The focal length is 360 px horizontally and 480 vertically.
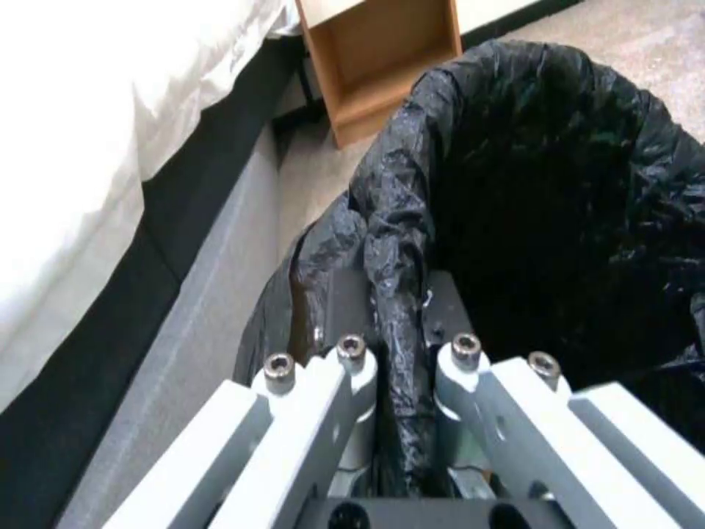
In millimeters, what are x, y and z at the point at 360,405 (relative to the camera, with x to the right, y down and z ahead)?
(2, 27, 91)

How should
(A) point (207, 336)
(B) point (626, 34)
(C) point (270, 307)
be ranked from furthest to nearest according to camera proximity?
(B) point (626, 34) → (A) point (207, 336) → (C) point (270, 307)

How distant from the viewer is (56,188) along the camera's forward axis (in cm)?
26.8

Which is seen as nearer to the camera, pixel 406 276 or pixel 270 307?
pixel 406 276

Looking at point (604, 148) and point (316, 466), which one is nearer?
point (316, 466)

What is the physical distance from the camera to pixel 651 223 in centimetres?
18.5

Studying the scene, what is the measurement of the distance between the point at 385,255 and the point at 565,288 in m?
0.16

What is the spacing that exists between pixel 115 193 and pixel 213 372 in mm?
222

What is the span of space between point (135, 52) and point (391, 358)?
40.0cm

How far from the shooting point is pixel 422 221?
119 millimetres

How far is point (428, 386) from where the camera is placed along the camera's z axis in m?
0.10

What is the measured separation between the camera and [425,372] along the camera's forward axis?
96 mm

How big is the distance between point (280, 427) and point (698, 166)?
21.5 cm

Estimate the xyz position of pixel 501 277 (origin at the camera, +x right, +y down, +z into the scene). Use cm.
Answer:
(9.1, 0.6, 21.5)

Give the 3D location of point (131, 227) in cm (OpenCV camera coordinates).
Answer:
(-22.9, -2.8, 37.1)

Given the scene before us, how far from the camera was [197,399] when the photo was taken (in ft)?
1.46

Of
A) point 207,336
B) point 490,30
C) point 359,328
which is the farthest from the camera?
point 490,30

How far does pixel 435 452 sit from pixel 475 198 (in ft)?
0.38

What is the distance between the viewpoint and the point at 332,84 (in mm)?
1115

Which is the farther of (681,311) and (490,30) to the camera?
(490,30)

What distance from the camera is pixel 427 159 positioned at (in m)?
0.13

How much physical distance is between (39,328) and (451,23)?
1002mm

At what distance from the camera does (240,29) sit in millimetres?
670
